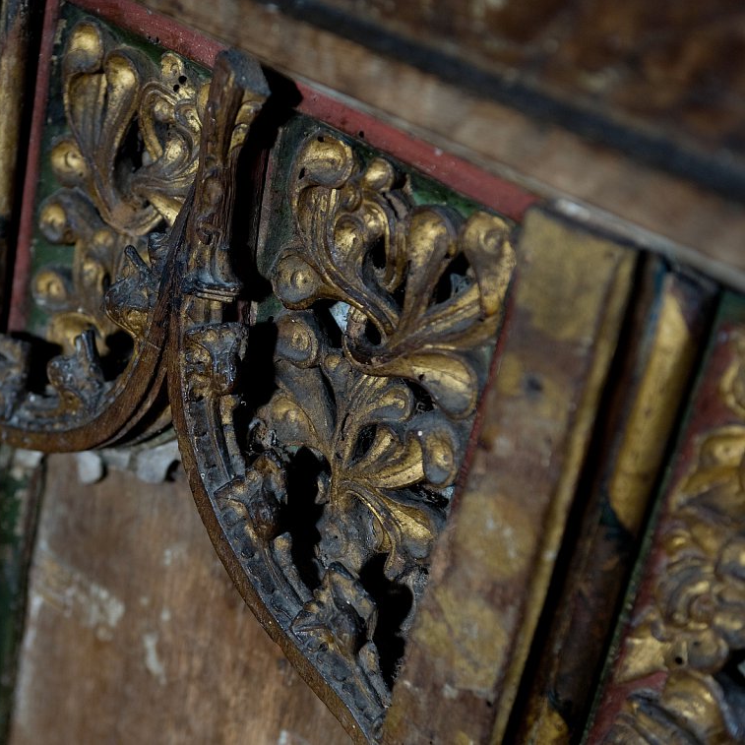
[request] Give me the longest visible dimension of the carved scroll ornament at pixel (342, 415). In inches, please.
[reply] 8.7 inches
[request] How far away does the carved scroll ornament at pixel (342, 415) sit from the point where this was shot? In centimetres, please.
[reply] 78.9 centimetres
